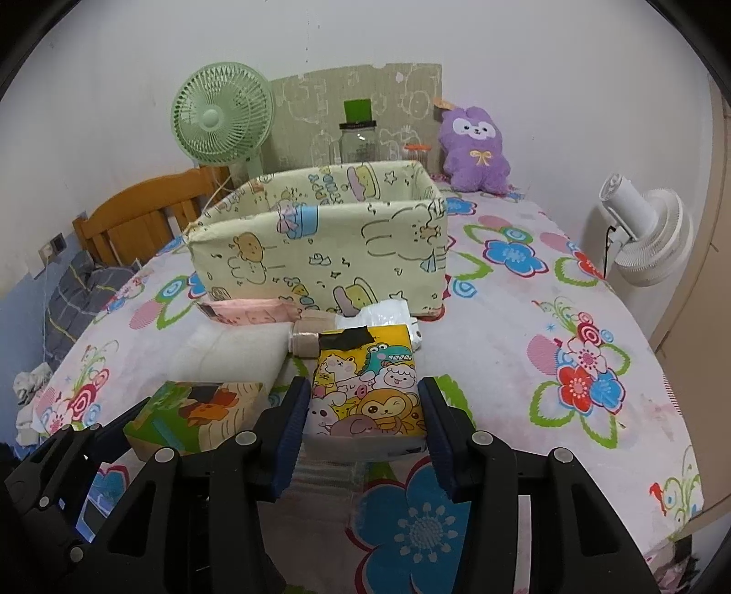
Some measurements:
Work out how far the point at <448, 398> is from the camera's viewpoint. Roughly is fine. Write numbers in words.
=> seventeen centimetres
What is the distance between the camera and the yellow cartoon-printed tissue pack seen at <368, 391>? Roughly is fine. Write numbers in words.
=> eleven centimetres
Determine whether the point at <580, 227> is positioned farther from the camera than the point at <341, 227>.
=> yep
distance the cream cartoon-print fabric bin seen at <320, 247> and the yellow cartoon-printed tissue pack seen at <368, 391>
Roughly is fine. Write numbers in words.
=> eleven centimetres
Distance, the point at <354, 479> to the point at <322, 94>? Roughly is fine. Write numbers in words.
=> seventy centimetres
What is the depth value of the cream cartoon-print fabric bin seen at <320, 247>? Roughly is fine. Write numbers in words.
=> eighteen centimetres
